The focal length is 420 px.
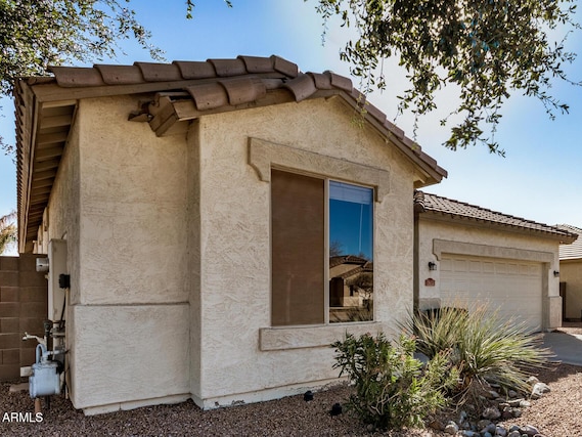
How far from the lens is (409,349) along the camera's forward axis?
525 cm

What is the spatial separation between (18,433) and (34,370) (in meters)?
0.83

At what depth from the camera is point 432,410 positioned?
5.20m

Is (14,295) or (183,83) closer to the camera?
(183,83)

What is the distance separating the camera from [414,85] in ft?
18.1

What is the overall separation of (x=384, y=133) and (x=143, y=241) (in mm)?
4557

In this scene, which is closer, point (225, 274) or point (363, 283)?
point (225, 274)

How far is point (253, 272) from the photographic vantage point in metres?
5.98

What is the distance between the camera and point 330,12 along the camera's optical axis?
555 centimetres

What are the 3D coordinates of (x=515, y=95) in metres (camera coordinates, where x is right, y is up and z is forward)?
(3.03, 1.66, 5.61)

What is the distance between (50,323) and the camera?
6533 mm

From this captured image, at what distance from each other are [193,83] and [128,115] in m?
0.98

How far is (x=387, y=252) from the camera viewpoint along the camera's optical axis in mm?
7582

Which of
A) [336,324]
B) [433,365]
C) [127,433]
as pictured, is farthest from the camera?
[336,324]

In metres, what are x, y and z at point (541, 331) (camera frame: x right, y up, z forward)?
(8.88, -3.99, 14.68)

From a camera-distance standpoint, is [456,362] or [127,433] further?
[456,362]

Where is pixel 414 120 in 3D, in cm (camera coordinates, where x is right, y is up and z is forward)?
(170, 135, 571)

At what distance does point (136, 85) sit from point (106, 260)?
2293 mm

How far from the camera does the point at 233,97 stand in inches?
216

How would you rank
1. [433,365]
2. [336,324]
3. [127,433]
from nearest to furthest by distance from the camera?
[127,433] → [433,365] → [336,324]

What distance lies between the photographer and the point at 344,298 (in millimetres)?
7076

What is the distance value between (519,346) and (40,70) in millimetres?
11617

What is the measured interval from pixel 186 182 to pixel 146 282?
1.51 metres
